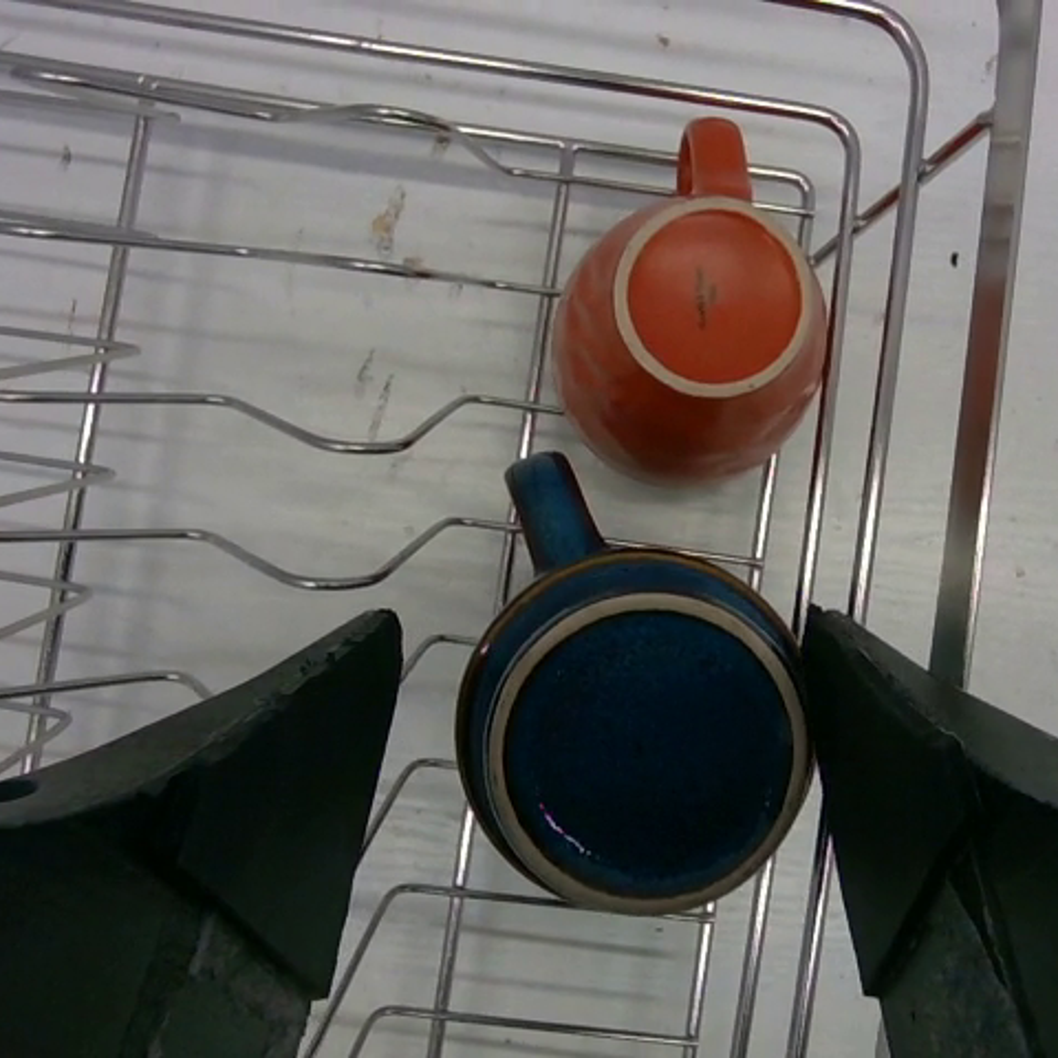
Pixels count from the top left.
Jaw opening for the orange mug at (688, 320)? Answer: Approx. 5.2 centimetres.
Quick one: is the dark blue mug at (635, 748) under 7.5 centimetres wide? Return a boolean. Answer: True
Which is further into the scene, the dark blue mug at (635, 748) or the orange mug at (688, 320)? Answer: The orange mug.
